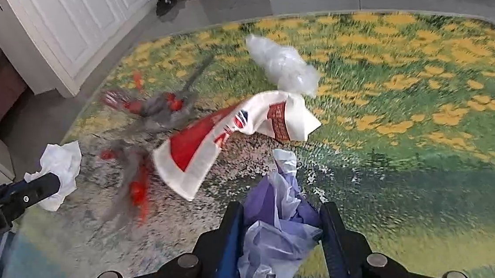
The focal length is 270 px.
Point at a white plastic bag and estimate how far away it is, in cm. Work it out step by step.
Pixel: (284, 66)
Opposite edges: (268, 78), (297, 50)
Apparent size = sqrt((297 - 268)**2 + (78 - 50)**2) = 40 px
Actual size ~ 3.6 cm
Distance from the camera = focal length * actual size / apparent size = 270 * 3.6 / 40 = 24.3 cm
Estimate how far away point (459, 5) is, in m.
1.091
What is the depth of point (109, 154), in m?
0.228
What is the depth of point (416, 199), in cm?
15.4
